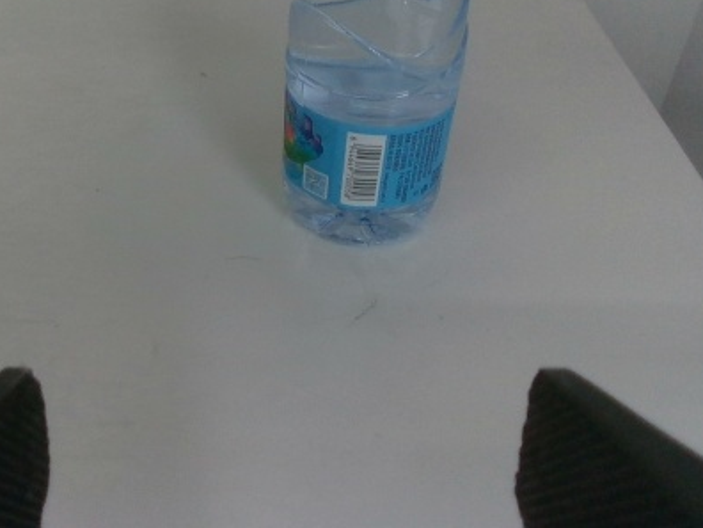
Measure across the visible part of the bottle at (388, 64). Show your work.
Actual size ≈ 6.0 cm
Endpoints: (286, 60), (461, 68)
Size in the image = √((461 − 286)² + (68 − 60)²) = 175 px
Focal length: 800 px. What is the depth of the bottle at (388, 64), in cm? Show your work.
Depth = focal length × actual size / size in the image = 800 × 6.0 / 175 = 27.4 cm
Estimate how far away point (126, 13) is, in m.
0.47
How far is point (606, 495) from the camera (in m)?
0.09
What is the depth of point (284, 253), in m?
0.32
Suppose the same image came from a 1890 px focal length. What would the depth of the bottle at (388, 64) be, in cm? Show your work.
Depth = focal length × actual size / size in the image = 1890 × 6.0 / 175 = 64.8 cm
